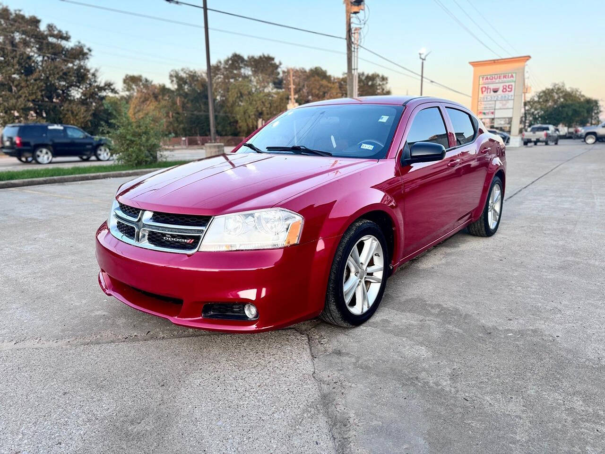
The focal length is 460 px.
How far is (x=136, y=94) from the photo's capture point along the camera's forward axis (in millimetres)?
67500

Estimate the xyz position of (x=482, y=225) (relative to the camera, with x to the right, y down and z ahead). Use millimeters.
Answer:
(2107, -14, 5395)

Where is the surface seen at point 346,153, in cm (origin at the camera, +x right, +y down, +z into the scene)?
(34, -57, 358)

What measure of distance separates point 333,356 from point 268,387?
480mm

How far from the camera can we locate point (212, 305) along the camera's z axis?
2.62 meters

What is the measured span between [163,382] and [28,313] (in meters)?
1.57

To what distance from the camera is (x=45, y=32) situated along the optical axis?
37.4 m

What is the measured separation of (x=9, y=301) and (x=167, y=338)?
1.59m

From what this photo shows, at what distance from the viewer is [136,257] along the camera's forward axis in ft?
8.90

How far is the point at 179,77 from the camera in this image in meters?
58.5

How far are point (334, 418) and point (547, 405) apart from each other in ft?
3.46

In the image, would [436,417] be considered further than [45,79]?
No

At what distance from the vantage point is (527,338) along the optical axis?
2965mm

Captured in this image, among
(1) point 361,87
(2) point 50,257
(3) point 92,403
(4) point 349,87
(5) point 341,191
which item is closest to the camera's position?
(3) point 92,403

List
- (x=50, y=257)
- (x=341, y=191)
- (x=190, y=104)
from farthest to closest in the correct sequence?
(x=190, y=104), (x=50, y=257), (x=341, y=191)

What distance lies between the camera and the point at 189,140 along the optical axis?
46406mm

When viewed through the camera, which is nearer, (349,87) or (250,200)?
(250,200)

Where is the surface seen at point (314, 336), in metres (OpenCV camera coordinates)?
(0.08, 0.72, 3.05)

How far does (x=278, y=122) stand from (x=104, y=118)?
39773 millimetres

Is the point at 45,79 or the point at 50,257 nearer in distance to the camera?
the point at 50,257

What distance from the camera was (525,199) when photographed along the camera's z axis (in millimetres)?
8297

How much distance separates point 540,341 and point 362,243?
1.28 m

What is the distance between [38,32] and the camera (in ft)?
122
